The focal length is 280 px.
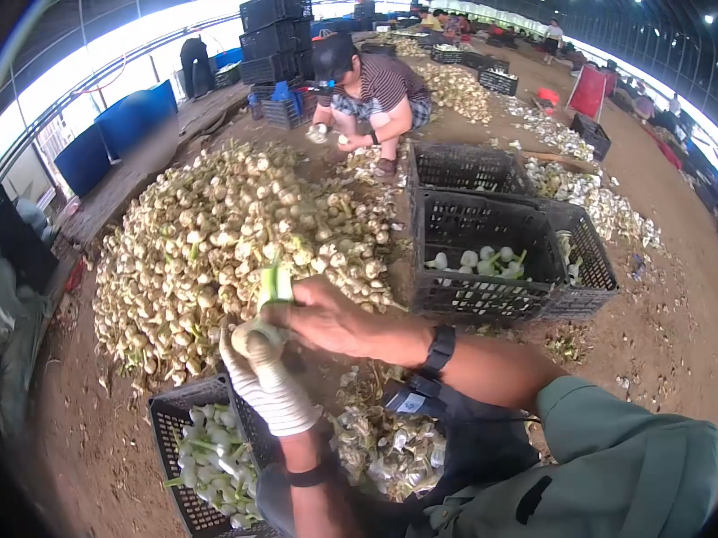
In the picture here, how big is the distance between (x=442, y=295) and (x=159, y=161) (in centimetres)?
215.2

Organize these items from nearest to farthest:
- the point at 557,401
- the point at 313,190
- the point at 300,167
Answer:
the point at 557,401 → the point at 313,190 → the point at 300,167

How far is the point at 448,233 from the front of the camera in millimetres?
1016

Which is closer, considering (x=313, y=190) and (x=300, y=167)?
(x=313, y=190)

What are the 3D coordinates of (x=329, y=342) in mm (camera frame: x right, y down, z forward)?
(-29, 71, 260)

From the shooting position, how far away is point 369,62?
0.956 meters

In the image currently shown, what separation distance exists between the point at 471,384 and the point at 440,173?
1.078 meters

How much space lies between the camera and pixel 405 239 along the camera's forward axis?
1.094 meters

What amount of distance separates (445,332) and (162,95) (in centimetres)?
367.6

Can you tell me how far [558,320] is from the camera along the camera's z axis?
0.847 meters

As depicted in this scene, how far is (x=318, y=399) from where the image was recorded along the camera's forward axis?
769 millimetres

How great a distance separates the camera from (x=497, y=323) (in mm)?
859

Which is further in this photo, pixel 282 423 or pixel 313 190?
pixel 313 190

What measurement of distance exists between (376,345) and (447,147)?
42.00 inches

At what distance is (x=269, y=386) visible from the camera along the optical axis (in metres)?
0.236

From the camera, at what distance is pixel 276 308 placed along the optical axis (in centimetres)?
27.2

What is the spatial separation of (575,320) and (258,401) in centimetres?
115.3

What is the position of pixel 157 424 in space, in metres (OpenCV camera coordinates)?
(-0.554, 0.424, 0.503)

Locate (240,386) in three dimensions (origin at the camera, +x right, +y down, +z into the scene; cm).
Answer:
(-12.4, 12.1, 24.8)

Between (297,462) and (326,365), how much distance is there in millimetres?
605

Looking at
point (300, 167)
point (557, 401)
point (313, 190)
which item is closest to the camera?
point (557, 401)

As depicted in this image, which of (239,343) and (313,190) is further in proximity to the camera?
(313,190)

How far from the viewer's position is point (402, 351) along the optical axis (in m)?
0.270
